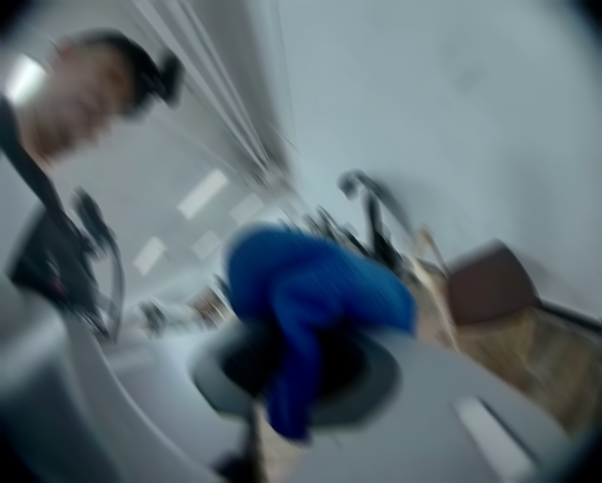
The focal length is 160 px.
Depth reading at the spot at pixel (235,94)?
131.2cm
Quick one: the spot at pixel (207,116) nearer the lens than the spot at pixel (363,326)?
No
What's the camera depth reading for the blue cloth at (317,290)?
8.0cm
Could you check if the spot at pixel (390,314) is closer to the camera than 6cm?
No
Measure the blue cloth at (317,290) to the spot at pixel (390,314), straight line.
4.9cm
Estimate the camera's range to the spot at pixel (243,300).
9.1cm
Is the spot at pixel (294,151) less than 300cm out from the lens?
Yes
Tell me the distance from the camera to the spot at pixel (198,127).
206.7cm
